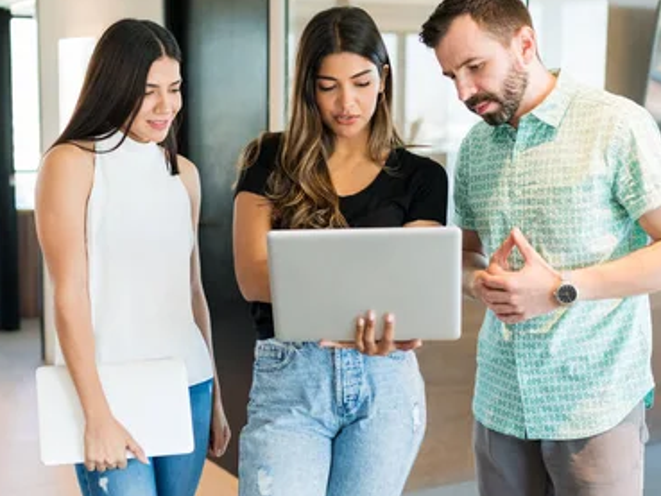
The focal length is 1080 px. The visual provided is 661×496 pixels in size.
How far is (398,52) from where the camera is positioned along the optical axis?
3090 millimetres

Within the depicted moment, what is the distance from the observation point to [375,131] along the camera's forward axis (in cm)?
194

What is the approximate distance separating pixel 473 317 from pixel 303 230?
48.2 inches

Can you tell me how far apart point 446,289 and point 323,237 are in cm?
22

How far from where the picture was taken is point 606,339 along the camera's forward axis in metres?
1.92

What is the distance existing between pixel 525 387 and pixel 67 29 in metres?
4.56

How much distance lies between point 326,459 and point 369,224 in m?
0.41

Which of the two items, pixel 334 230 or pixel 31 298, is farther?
pixel 31 298

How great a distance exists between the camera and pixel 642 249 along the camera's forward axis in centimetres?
179

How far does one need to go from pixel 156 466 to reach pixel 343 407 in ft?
1.48

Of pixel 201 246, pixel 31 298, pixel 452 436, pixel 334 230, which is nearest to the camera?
pixel 334 230

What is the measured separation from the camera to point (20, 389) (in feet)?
19.2

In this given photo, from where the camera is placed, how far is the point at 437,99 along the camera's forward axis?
9.90 ft

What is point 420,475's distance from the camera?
3.16 metres

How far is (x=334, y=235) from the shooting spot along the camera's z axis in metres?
1.68

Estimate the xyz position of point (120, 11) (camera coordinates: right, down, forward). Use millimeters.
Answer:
(-990, -1117, 5086)

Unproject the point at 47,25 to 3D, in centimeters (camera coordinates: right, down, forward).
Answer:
(-165, -129, 624)

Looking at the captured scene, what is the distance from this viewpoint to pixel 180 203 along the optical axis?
2.06m

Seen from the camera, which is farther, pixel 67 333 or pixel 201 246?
pixel 201 246

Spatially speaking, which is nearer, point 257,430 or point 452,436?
point 257,430

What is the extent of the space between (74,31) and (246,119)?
6.64 ft

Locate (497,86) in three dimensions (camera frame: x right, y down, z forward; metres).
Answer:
(0.29, -0.28, 1.90)

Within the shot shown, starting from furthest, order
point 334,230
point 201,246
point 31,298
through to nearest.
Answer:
1. point 31,298
2. point 201,246
3. point 334,230
